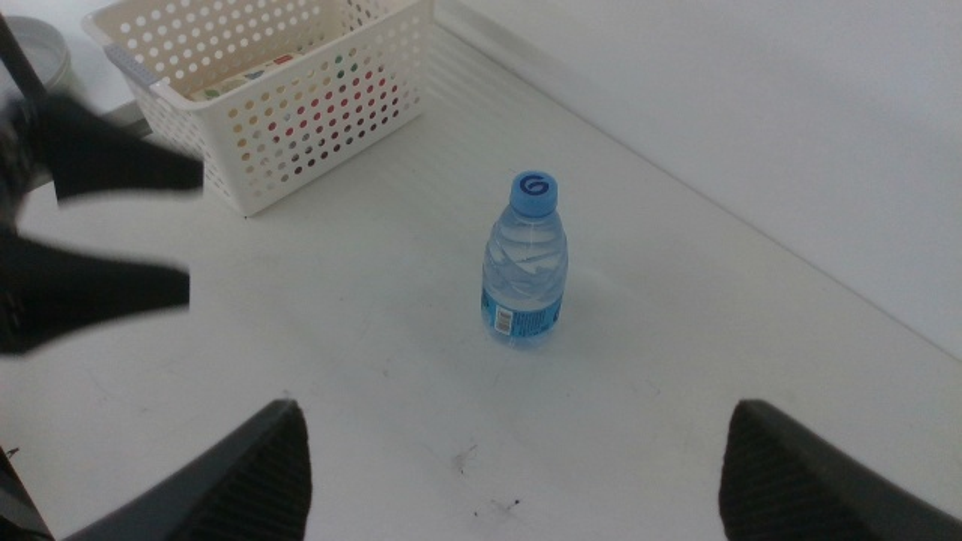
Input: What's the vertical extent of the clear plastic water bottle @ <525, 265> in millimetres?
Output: 172 mm
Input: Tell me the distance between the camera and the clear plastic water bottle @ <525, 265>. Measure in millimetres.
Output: 484 mm
